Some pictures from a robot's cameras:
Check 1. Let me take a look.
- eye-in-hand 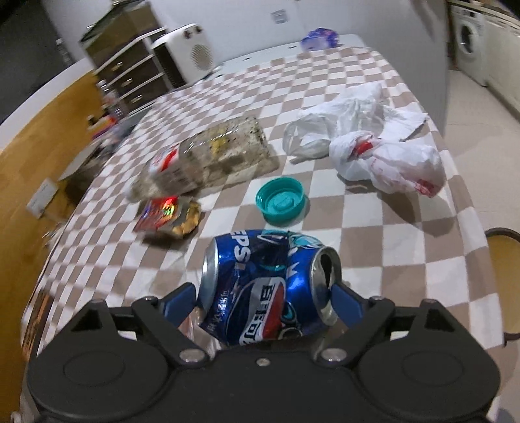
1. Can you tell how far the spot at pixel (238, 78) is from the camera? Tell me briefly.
Maybe 595mm.
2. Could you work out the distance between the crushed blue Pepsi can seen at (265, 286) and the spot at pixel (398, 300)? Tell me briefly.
My estimate is 110mm.
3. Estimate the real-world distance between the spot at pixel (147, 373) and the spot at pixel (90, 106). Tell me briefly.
Close to 1431mm.
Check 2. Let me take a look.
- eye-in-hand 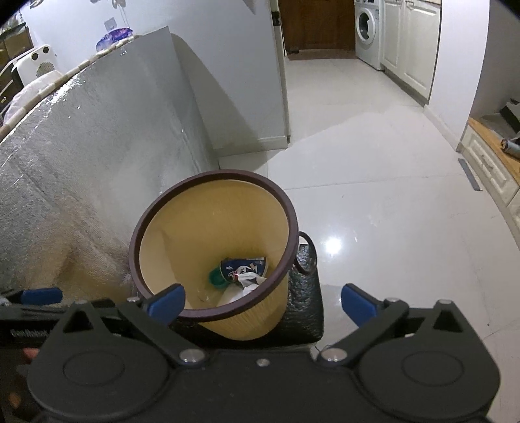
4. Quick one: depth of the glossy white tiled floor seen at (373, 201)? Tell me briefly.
Maybe 950mm.
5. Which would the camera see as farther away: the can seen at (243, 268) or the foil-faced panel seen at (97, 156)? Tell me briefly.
The farther one is the can.
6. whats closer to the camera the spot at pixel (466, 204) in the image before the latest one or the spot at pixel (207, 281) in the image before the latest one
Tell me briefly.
The spot at pixel (207, 281) in the image before the latest one.
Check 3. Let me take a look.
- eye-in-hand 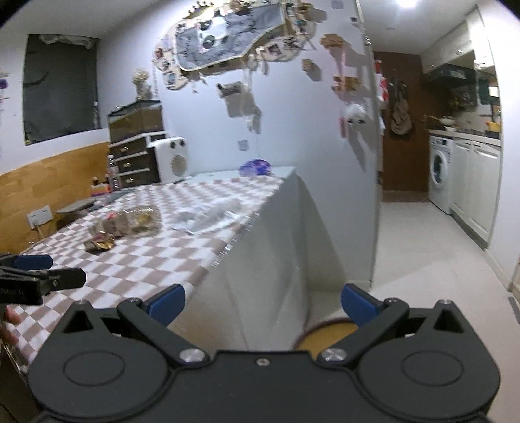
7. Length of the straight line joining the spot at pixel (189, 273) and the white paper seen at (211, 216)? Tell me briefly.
Around 201mm.
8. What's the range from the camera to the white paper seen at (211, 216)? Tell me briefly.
Around 531mm.
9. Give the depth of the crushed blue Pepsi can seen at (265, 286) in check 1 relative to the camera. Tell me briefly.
Roughly 118mm from the viewpoint.
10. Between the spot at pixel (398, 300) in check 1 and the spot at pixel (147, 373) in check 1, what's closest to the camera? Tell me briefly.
The spot at pixel (147, 373) in check 1 is closer.
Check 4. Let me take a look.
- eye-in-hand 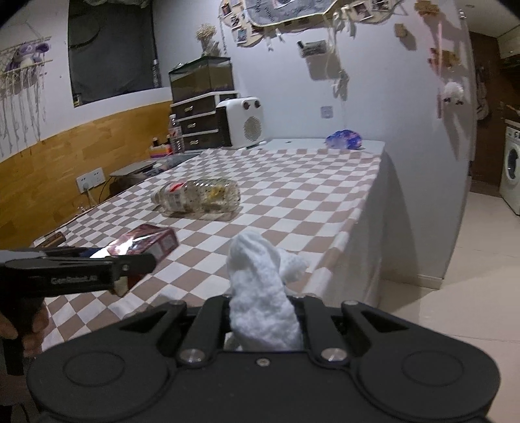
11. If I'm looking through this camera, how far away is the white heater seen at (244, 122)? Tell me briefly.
Somewhere near 966mm.
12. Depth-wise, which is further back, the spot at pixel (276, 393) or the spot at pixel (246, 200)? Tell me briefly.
The more distant is the spot at pixel (246, 200).
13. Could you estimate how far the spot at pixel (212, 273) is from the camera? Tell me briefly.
Depth: 301mm.
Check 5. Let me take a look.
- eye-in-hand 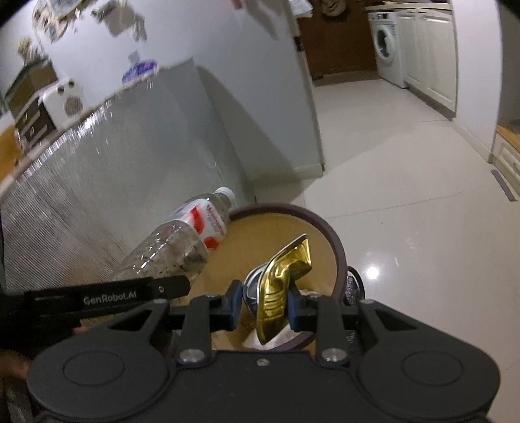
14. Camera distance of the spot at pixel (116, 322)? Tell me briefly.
The depth is 68mm.
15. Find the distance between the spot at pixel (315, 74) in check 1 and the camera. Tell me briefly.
It's 448mm away.
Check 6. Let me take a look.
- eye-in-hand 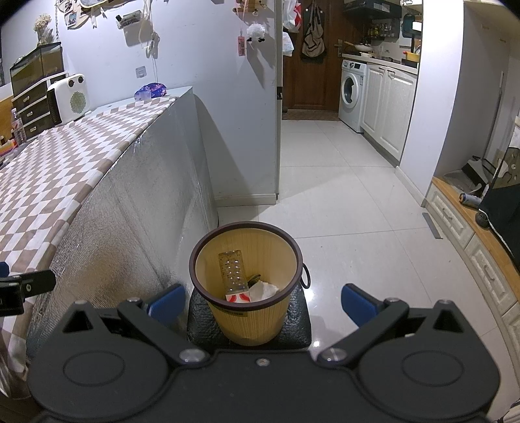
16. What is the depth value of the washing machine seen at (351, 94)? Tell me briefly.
I'd say 2354mm.
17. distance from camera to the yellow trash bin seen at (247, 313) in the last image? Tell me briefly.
Roughly 462mm.
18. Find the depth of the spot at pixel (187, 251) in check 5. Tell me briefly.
Depth: 231mm.
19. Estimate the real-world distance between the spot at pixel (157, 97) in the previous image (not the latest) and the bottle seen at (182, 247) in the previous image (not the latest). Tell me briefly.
~482mm
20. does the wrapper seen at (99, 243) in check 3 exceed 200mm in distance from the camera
yes
